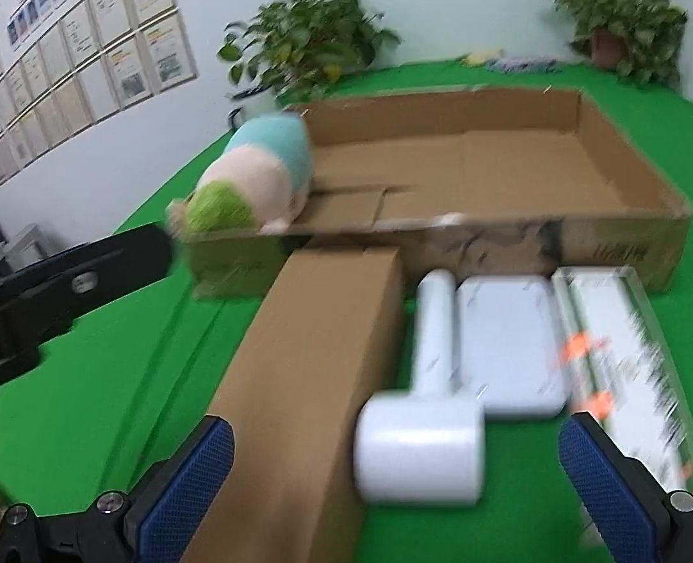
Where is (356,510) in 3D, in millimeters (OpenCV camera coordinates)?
(2, 126, 192)

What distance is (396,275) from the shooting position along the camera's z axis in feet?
0.94

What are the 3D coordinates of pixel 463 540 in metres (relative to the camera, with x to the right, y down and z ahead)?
(0.061, 0.144, 0.178)

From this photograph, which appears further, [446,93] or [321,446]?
[446,93]

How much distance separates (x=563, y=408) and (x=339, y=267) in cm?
18.3

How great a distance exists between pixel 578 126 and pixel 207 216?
0.52 metres

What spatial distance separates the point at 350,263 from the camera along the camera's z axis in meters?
0.29

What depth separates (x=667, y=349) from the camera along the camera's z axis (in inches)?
8.78

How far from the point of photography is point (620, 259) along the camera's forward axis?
0.26m

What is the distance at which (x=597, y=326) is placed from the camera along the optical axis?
207mm

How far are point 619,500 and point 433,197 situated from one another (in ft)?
1.31

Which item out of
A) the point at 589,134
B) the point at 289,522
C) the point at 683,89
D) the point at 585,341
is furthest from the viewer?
the point at 683,89

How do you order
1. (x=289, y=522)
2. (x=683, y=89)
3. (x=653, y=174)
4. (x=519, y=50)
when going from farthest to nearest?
(x=519, y=50) > (x=683, y=89) > (x=653, y=174) > (x=289, y=522)

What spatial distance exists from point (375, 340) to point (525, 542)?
150mm

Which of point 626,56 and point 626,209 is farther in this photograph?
point 626,56

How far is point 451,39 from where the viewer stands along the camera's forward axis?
1.11 meters

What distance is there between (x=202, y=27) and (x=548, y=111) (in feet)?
4.50

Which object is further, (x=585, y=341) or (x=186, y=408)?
(x=186, y=408)

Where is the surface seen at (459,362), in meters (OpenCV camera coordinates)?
(0.069, 0.050, 0.234)

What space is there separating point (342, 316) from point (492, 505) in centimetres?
14.6

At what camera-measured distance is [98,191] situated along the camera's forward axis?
1958 mm

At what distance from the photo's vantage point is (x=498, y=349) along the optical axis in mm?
234

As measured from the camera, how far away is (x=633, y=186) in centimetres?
31.4
